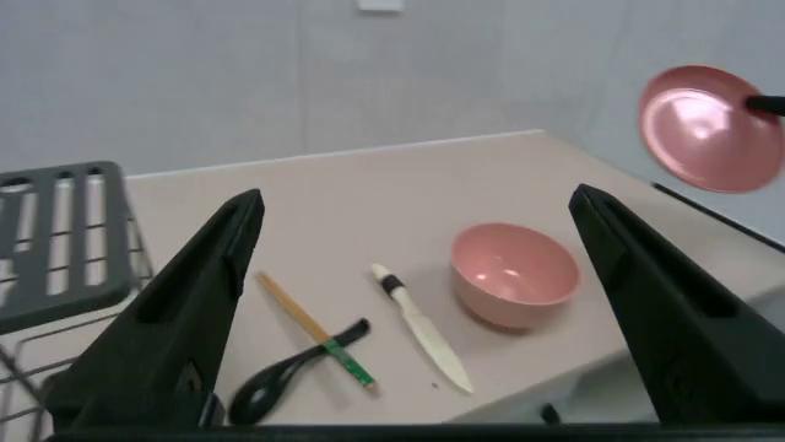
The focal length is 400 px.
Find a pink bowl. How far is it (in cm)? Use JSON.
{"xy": [516, 275], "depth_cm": 51.0}
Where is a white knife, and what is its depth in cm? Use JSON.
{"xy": [432, 341], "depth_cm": 42.8}
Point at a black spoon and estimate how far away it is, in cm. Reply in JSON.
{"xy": [258, 397], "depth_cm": 35.0}
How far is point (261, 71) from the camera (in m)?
0.69
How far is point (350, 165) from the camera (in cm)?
79.7
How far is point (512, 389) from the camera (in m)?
0.40
